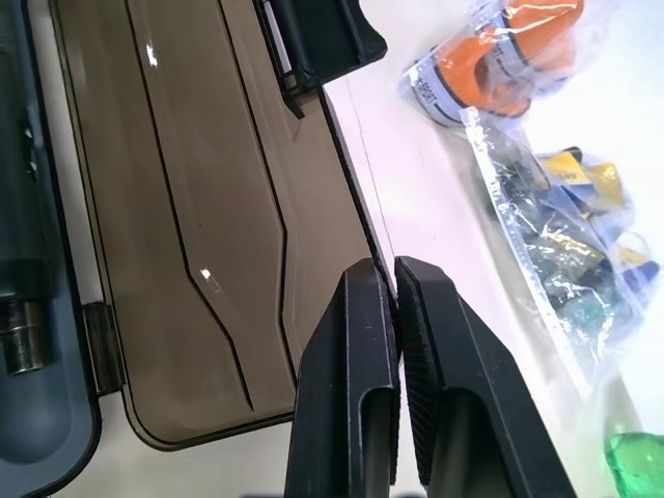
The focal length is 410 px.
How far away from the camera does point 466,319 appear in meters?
0.071

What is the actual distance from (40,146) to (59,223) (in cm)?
2.8

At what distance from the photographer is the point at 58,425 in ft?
0.385

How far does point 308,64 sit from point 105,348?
11.2cm

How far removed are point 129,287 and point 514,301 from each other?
328mm

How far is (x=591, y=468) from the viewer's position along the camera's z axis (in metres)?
0.365

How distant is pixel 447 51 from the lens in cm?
33.6

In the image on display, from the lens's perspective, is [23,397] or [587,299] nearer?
[23,397]

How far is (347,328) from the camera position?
0.069 metres

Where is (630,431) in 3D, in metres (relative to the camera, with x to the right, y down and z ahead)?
(0.315, 0.189, 0.427)

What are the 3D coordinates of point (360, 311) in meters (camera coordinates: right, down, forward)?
(0.005, 0.011, 0.073)

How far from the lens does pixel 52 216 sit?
0.129 m

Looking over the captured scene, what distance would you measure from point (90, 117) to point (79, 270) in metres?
0.060

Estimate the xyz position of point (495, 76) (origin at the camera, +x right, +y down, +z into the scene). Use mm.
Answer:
(142, -150, 348)

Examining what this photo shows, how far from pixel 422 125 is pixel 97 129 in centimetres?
29.2

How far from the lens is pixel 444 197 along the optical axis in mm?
360

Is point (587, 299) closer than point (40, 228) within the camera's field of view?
No

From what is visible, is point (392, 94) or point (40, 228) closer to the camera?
point (40, 228)

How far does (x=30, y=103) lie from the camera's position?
5.42 inches

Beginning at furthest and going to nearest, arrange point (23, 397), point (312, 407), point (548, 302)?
1. point (548, 302)
2. point (23, 397)
3. point (312, 407)

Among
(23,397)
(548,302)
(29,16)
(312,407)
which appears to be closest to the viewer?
(312,407)

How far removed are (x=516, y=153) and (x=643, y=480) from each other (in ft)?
1.009

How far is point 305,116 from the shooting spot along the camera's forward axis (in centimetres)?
13.1
